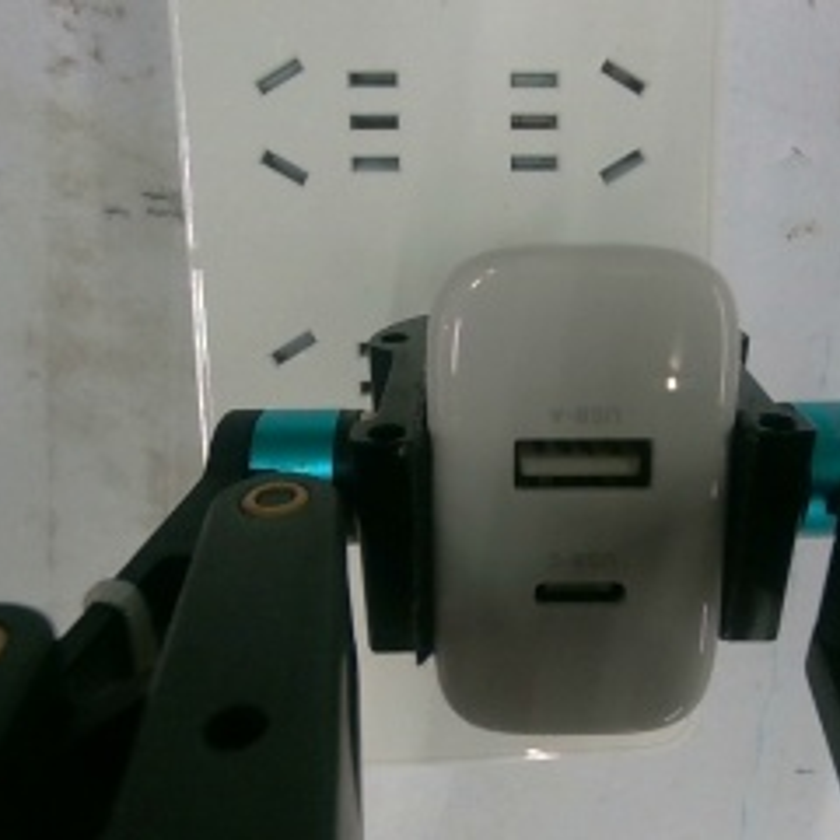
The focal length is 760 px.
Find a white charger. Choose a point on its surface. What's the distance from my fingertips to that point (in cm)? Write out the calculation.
Where the fingertips would meet: at (549, 463), depth ≈ 11.2 cm
White charger: at (586, 358), depth ≈ 6.4 cm
Forward = object depth - fingertip depth = 6.4 - 11.2 = -4.8 cm
Right of the fingertips ≈ -0.1 cm
Down from the fingertips ≈ -1.2 cm
Distance = √(forward² + right² + down²) = √((-4.8)² + (-0.1)² + (-1.2)²) = 4.9 cm
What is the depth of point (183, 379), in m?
0.153
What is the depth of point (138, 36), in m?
0.142
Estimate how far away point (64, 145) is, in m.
0.144
